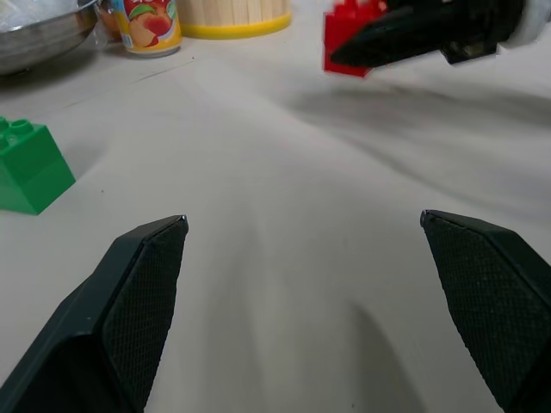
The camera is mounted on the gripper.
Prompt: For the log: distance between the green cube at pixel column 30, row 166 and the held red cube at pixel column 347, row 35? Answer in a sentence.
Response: The green cube at pixel column 30, row 166 and the held red cube at pixel column 347, row 35 sit about 18.7 centimetres from each other.

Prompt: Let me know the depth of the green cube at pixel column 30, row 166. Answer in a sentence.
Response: Along the camera's viewing axis, the green cube at pixel column 30, row 166 is 16.8 centimetres out.

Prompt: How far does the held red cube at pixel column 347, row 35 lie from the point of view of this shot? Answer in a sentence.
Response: The held red cube at pixel column 347, row 35 appears at a camera distance of 19.9 centimetres.

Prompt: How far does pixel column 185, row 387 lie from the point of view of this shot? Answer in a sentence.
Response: Pixel column 185, row 387 appears at a camera distance of 10.9 centimetres.

